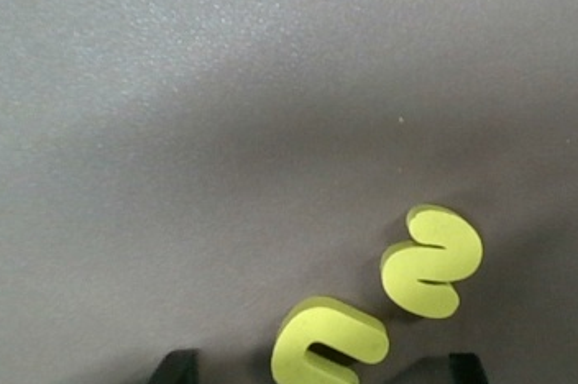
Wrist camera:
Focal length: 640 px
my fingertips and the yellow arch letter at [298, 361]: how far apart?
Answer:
around 2.2 centimetres
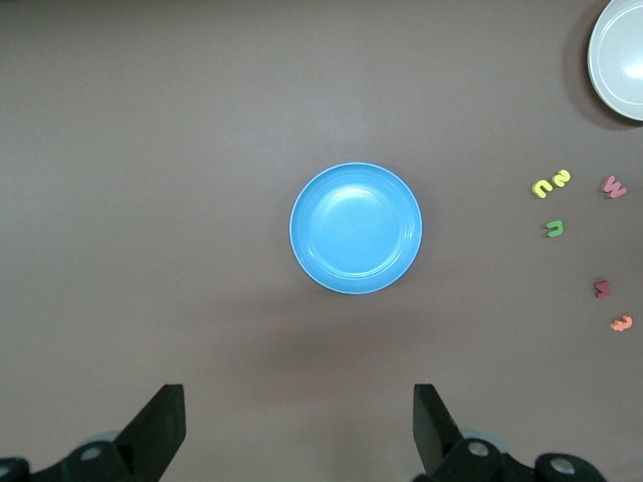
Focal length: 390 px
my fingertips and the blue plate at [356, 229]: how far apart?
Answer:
around 44.8 centimetres
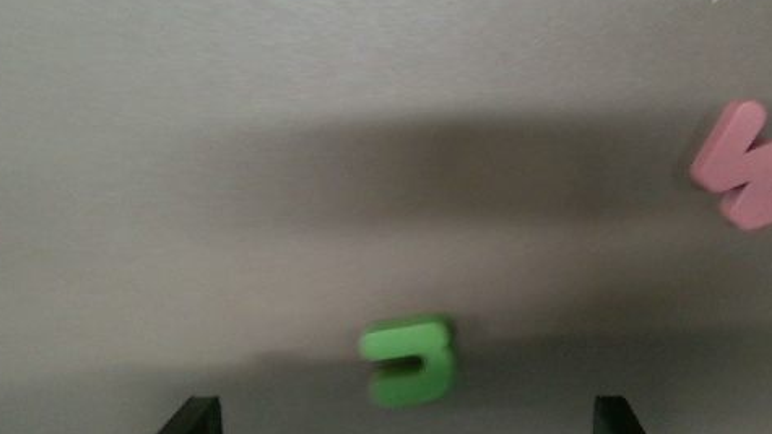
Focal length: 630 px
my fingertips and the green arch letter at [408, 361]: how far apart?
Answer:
around 1.9 centimetres
